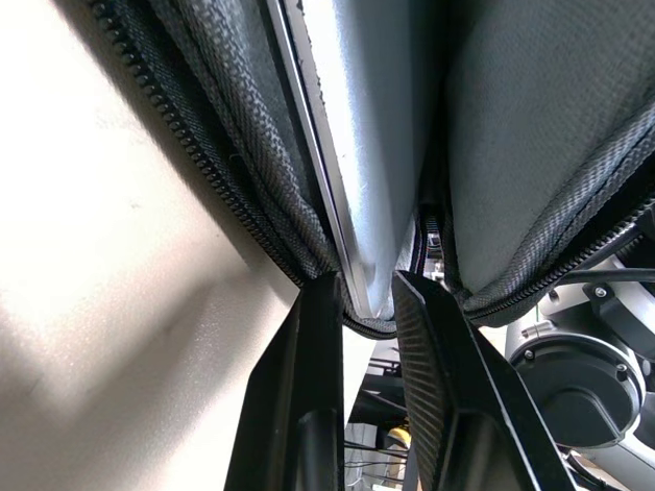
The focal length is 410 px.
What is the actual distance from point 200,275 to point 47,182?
0.127 feet

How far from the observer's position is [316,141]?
70mm

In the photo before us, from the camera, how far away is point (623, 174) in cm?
6.6

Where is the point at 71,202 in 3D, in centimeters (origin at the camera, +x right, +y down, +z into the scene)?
(-4.2, -0.7, 6.6)

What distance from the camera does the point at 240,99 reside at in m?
0.061

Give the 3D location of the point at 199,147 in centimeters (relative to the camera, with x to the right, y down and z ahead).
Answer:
(-2.2, -1.7, 7.1)

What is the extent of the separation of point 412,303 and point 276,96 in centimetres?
4.5

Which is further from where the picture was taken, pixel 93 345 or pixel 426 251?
pixel 426 251

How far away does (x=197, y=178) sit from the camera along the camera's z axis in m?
0.085

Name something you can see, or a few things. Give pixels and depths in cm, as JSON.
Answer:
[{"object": "laptop", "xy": [359, 172], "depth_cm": 8.5}]

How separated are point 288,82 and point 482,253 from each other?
0.074 m

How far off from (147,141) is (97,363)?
0.042 meters

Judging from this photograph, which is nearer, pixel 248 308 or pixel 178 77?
pixel 178 77

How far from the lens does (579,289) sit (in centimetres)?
20.8

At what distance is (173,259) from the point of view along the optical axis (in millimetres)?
86

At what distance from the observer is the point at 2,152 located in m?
0.056

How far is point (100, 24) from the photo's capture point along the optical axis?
0.063 meters

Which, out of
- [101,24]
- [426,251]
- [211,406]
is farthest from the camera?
[426,251]
